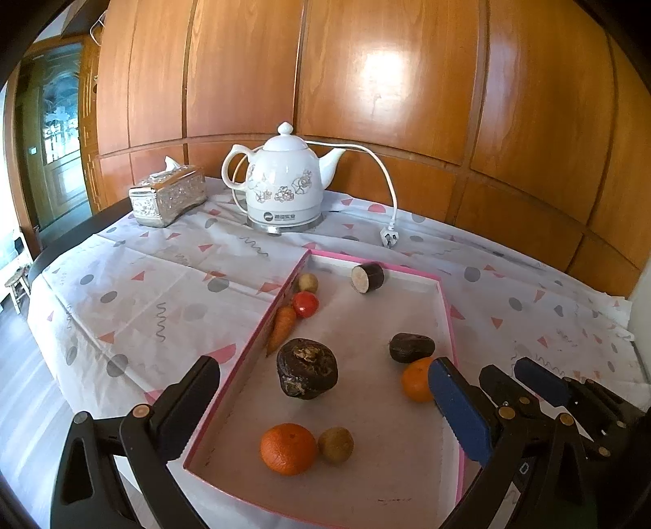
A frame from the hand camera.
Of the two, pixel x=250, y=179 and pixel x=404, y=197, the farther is pixel x=404, y=197.
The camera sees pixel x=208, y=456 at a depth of 14.1 centimeters.
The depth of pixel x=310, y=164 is 39.4 centimeters.
